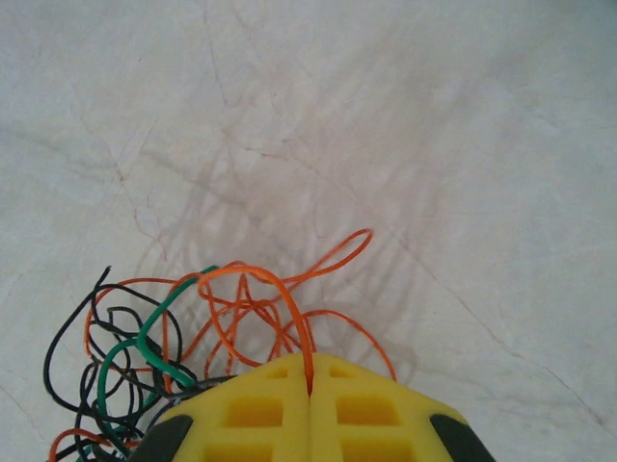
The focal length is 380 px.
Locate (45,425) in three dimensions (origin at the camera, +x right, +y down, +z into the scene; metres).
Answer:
(-0.127, 0.096, 0.185)

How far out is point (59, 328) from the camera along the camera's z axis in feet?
0.628

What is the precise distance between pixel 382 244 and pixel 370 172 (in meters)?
0.033

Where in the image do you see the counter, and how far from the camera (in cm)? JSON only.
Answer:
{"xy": [405, 115], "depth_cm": 17.3}

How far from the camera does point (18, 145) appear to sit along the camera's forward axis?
0.700ft

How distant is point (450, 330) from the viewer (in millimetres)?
156

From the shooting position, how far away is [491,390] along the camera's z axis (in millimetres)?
150

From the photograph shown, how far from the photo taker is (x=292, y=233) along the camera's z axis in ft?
0.575

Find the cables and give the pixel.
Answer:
(125, 356)

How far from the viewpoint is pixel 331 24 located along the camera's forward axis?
0.187 meters

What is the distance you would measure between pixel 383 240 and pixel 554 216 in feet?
0.231

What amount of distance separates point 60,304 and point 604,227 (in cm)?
25.3

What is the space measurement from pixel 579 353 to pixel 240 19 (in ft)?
0.717

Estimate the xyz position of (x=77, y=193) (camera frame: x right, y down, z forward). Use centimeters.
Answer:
(-12.1, -2.1, 20.1)

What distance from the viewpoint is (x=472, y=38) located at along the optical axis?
17.2cm

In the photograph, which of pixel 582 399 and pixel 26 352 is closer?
pixel 582 399

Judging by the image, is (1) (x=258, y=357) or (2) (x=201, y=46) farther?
(2) (x=201, y=46)

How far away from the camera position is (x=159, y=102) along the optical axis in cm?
20.0

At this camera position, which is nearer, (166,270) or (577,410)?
(577,410)
